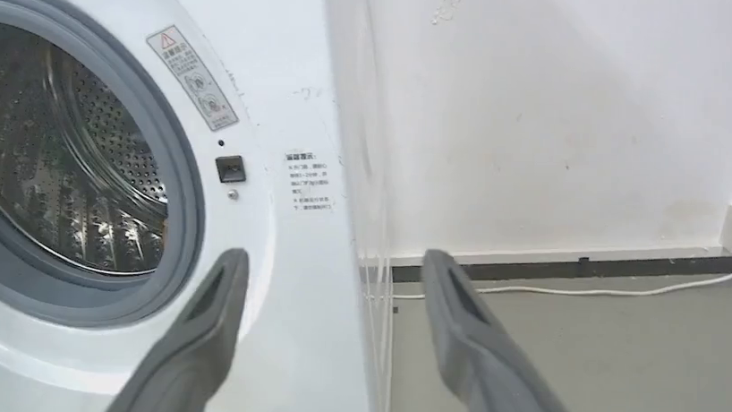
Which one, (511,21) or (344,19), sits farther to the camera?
(511,21)

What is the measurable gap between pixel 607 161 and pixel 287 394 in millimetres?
719

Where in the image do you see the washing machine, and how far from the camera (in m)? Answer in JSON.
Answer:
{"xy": [307, 80], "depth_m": 0.300}

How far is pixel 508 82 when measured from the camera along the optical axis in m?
0.808

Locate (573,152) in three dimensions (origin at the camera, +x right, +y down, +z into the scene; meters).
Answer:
(0.376, -0.096, 0.848)

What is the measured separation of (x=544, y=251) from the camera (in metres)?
0.933

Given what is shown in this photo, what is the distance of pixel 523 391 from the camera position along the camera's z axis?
7.6 cm

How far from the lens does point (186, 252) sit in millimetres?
390

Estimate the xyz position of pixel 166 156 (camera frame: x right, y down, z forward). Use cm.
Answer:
(-16.2, -4.1, 34.7)

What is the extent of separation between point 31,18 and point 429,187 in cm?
71.0

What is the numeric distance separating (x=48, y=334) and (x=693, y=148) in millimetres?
1039

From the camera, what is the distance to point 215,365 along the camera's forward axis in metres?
0.080

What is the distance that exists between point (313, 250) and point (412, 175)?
56.5 cm

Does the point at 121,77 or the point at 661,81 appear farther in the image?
the point at 661,81

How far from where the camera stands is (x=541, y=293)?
937mm

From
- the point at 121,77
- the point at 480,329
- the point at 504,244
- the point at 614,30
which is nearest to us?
the point at 480,329

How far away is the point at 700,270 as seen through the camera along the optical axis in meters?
0.911

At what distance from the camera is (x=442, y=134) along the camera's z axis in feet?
2.806
